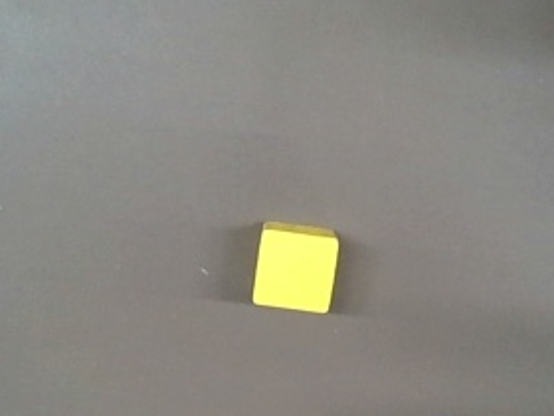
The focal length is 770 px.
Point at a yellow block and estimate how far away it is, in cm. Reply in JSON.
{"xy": [295, 274], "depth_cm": 49.9}
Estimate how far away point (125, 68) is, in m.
0.522
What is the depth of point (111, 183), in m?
0.534
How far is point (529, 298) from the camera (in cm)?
54.3
